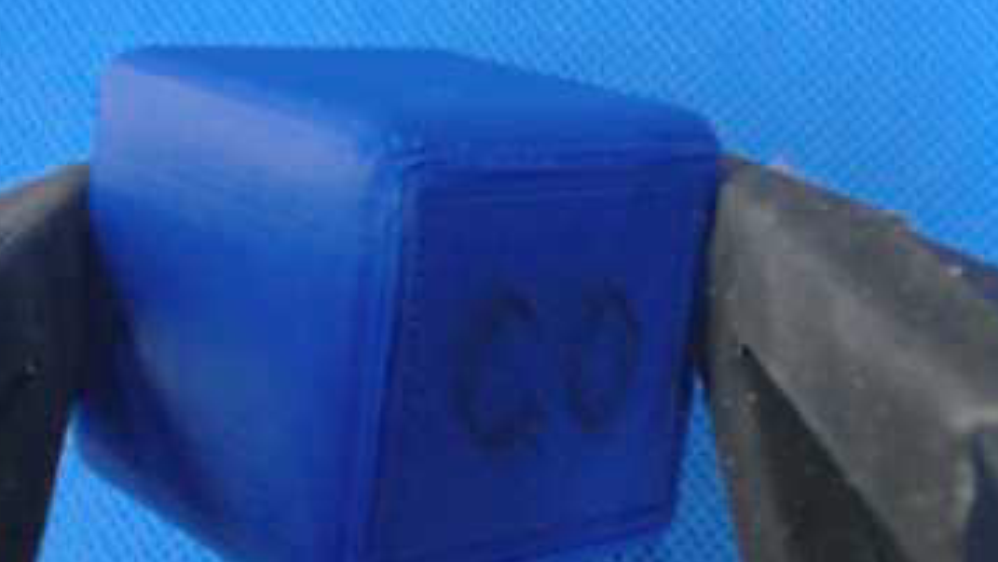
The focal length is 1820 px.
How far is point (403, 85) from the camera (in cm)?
14.0
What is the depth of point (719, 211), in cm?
13.9
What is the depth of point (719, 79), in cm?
19.2
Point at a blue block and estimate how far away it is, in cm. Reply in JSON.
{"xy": [387, 317], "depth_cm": 12.3}
